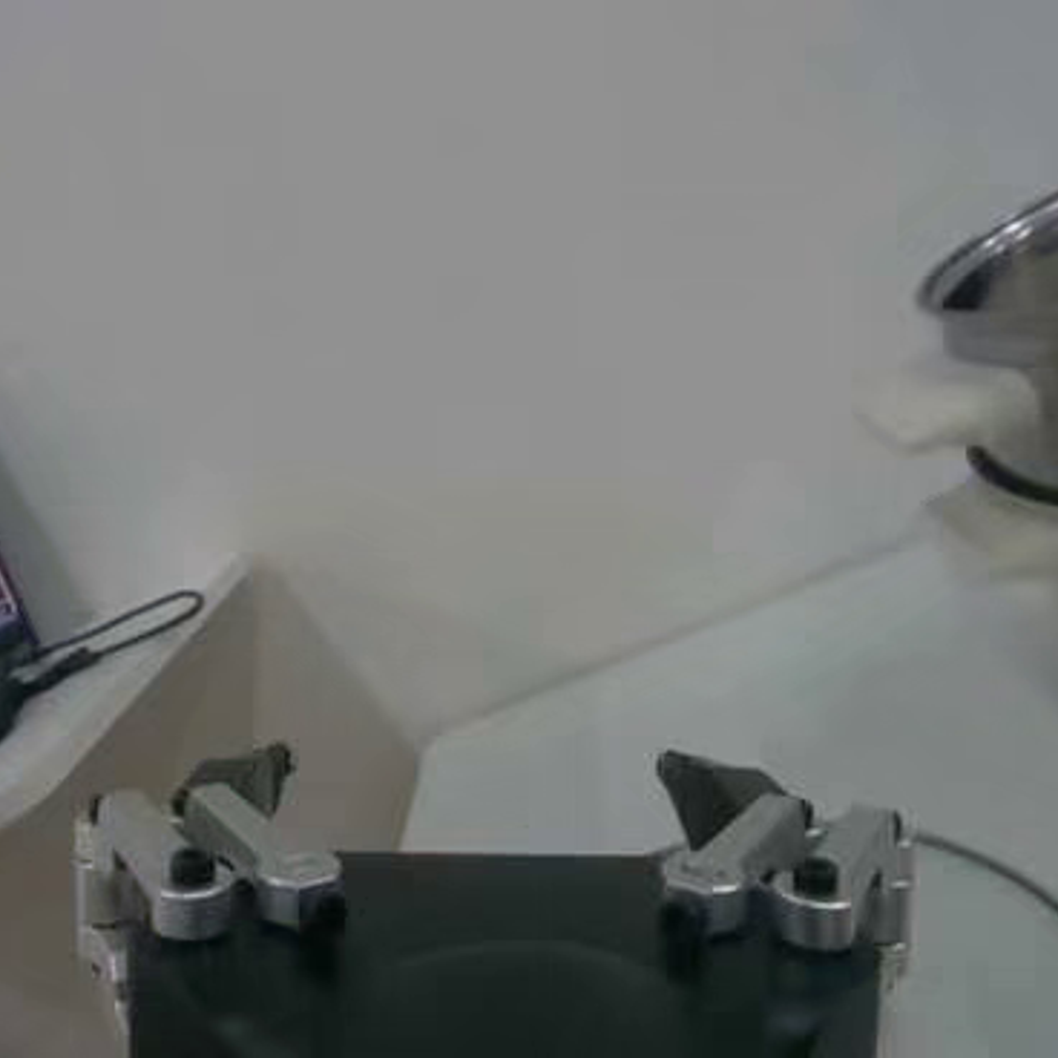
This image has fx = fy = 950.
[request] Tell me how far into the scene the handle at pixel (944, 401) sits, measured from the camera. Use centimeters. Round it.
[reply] I'd estimate 35 cm.
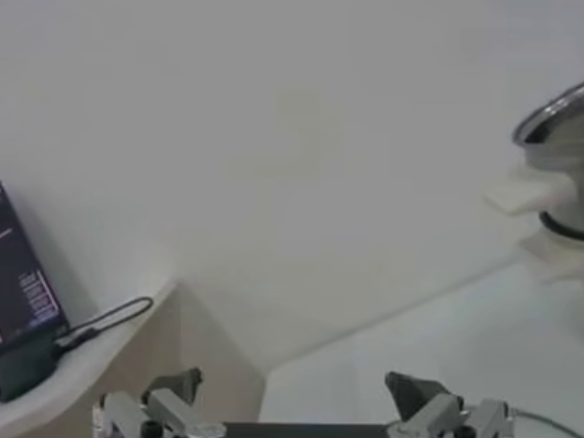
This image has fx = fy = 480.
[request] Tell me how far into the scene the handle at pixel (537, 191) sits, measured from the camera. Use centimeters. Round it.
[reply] I'd estimate 34 cm.
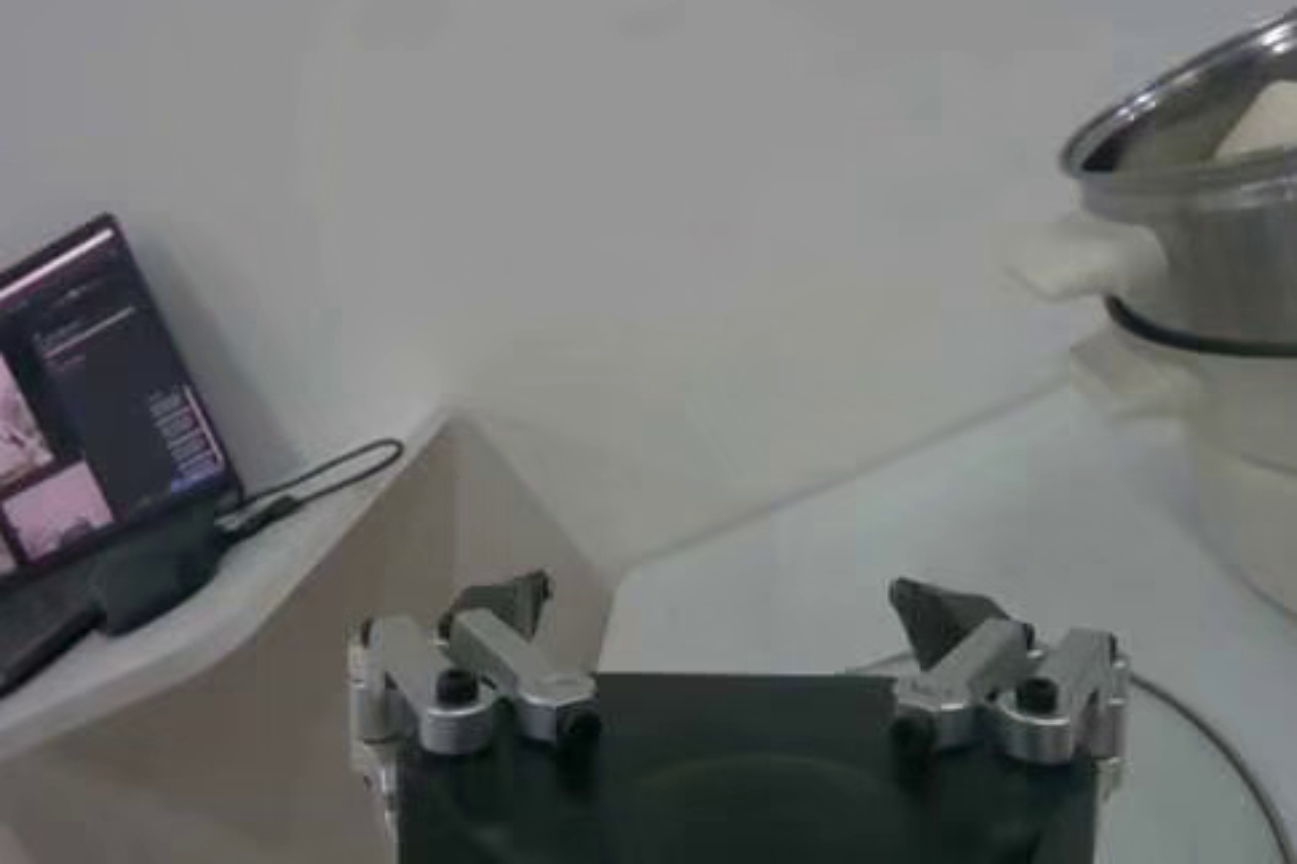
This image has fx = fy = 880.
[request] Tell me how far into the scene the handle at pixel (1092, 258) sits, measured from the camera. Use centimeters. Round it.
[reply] I'd estimate 36 cm.
